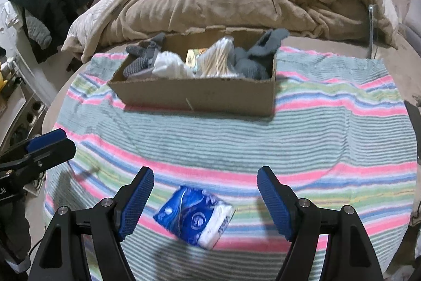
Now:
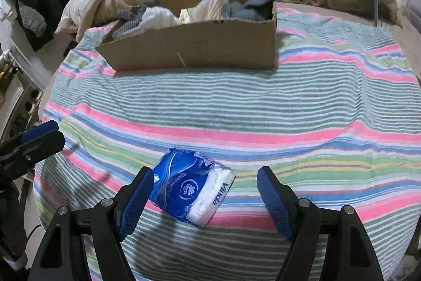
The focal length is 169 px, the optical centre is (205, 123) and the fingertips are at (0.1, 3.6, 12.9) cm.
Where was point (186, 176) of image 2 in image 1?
[196, 210]
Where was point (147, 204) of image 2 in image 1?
[162, 230]
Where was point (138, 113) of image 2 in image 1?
[149, 151]
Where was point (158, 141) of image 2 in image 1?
[169, 178]
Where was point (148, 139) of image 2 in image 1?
[159, 174]
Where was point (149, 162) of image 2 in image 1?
[161, 195]
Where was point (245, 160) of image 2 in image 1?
[243, 196]
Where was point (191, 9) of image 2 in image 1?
[198, 51]
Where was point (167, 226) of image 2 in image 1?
[181, 249]
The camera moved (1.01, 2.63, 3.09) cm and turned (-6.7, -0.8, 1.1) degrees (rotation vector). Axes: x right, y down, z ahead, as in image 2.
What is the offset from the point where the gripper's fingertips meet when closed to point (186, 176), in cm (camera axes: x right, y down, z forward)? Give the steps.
Match in image 1: (196, 210)
Lens distortion: significant, but it mostly cancels in the depth
With the camera's turn undone = (196, 210) rotated by (6.7, 0.8, -1.1) degrees = (200, 186)
Parallax in x = 200 - 186 = 14 px
Pixels from centre = 200 - 205 = -5 px
Depth = (focal length * move right - pixels from centre * move ahead) / parallax = (169 * 1.01 - (-5) * 3.09) / 14 = (170.69 - (-15.45)) / 14 = 186.14 / 14 = 13.3 cm
Right of the camera ~ -1.6 cm
Down from the camera ~ 4.4 cm
Offset = (right, down, depth) - fingertips = (-1.6, 4.4, 13.3) - (0.1, 3.6, 12.9) = (-1.7, 0.8, 0.4) cm
Is that point where the fingertips would close? yes
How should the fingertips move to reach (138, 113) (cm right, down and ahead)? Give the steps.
Match in image 1: (149, 151)
Lens distortion: too large to triangulate
Depth ~ 20.2 cm
Right of the camera ~ -8.5 cm
Down from the camera ~ -1.2 cm
Offset = (right, down, depth) - fingertips = (-8.5, -1.2, 20.2) - (0.1, 3.6, 12.9) = (-8.6, -4.8, 7.3) cm
Is that point where the fingertips would close? no
